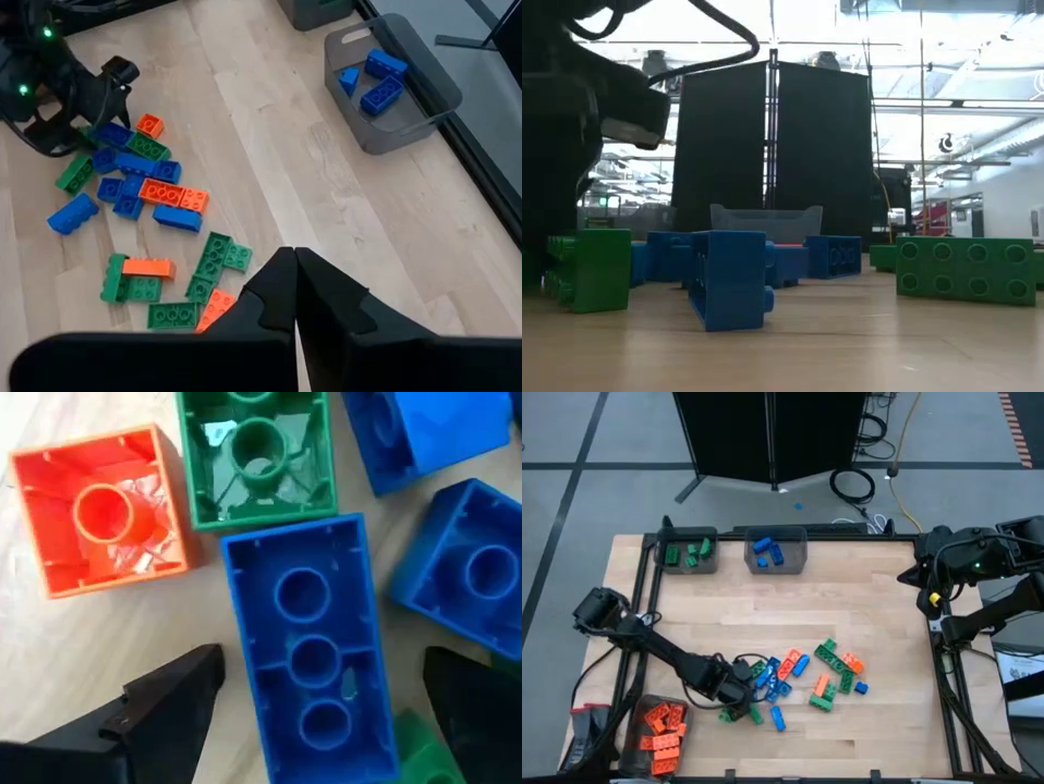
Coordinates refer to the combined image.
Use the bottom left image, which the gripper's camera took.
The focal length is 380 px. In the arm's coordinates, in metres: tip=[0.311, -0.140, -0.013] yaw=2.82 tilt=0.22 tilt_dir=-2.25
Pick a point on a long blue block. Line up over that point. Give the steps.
Long blue block: pixel (311, 658)
Going straight down, the gripper lands at: (320, 668)
Offset right in the picture: about -0.007 m
Offset up in the picture: about 0.010 m
Picture right, in the arm's axes = (cos(yaw), sin(yaw)) = (cos(2.82), sin(2.82)) = (-0.949, 0.316)
Picture up, in the arm's axes = (-sin(yaw), cos(yaw)) = (-0.316, -0.949)
Move = offset right * picture right + offset up * picture up = -0.007 * (-0.949, 0.316) + 0.010 * (-0.316, -0.949) = (0.003, -0.012) m
New position = tip + move = (0.311, -0.140) + (0.003, -0.012) = (0.314, -0.152) m
Distance to move = sqrt(0.003^2 + (-0.012)^2) = 0.012 m
Already lined up (within 0.02 m)? 0.012 < 0.02, so yes
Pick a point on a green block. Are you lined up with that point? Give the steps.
Green block: pixel (254, 456)
Going straight down, the gripper lands at: (320, 668)
Offset right in the picture: about -0.019 m
Offset up in the picture: about 0.058 m
Picture right, in the arm's axes = (cos(yaw), sin(yaw)) = (cos(2.82), sin(2.82)) = (-0.949, 0.316)
Picture up, in the arm's axes = (-sin(yaw), cos(yaw)) = (-0.316, -0.949)
Move = offset right * picture right + offset up * picture up = -0.019 * (-0.949, 0.316) + 0.058 * (-0.316, -0.949) = (0.000, -0.061) m
New position = tip + move = (0.311, -0.140) + (0.000, -0.061) = (0.311, -0.201) m
Distance to move = sqrt(0.000^2 + (-0.061)^2) = 0.061 m
Lined up (within 0.02 m)? 0.061 >= 0.02, so no
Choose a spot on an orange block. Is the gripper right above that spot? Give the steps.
Orange block: pixel (98, 508)
Going straight down, the gripper lands at: (320, 668)
Offset right in the picture: about -0.055 m
Offset up in the picture: about 0.044 m
Picture right, in the arm's axes = (cos(yaw), sin(yaw)) = (cos(2.82), sin(2.82)) = (-0.949, 0.316)
Picture up, in the arm's axes = (-sin(yaw), cos(yaw)) = (-0.316, -0.949)
Move = offset right * picture right + offset up * picture up = -0.055 * (-0.949, 0.316) + 0.044 * (-0.316, -0.949) = (0.038, -0.059) m
New position = tip + move = (0.311, -0.140) + (0.038, -0.059) = (0.349, -0.199) m
Distance to move = sqrt(0.038^2 + (-0.059)^2) = 0.070 m
Lined up (within 0.02 m)? 0.070 >= 0.02, so no
